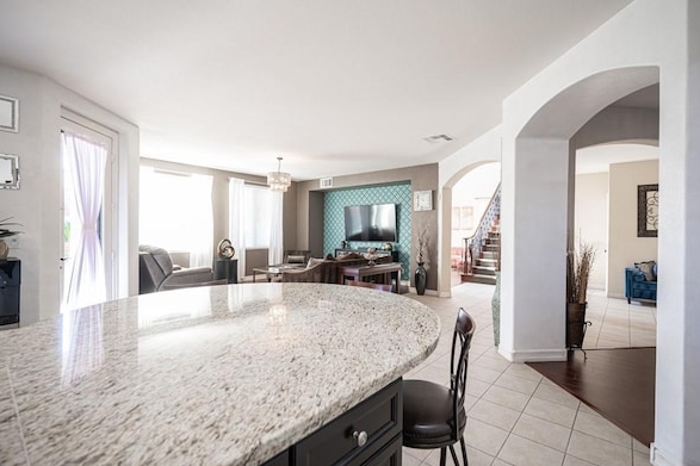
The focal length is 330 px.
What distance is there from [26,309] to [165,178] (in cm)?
409

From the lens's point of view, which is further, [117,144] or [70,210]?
[117,144]

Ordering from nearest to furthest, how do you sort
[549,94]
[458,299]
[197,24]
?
[197,24], [549,94], [458,299]

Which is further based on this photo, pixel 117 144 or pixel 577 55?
pixel 117 144

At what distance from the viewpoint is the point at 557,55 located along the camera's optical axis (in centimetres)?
246

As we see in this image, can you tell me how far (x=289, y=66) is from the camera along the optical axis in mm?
2726

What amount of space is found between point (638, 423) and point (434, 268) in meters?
4.37

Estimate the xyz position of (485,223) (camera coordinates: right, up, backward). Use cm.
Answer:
(373, 26, -890)

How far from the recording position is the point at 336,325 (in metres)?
1.28

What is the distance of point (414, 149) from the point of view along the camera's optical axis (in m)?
5.52

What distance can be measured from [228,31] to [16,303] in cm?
261

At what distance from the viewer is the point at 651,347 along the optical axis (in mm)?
3512

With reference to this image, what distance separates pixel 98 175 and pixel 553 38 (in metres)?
4.73

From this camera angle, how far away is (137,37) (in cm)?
236

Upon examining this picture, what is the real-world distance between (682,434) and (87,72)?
4.74 metres

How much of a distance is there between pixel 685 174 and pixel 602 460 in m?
1.59

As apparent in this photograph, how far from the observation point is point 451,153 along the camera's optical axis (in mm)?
5719

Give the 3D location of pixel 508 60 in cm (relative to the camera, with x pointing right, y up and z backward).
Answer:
(125, 135, -255)

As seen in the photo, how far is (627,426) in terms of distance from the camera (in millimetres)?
2080

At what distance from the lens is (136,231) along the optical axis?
430 cm

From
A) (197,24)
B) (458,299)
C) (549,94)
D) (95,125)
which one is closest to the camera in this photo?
(197,24)

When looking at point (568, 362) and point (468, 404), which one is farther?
point (568, 362)

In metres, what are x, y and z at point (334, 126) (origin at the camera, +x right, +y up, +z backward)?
(-0.19, 1.39, -4.33)
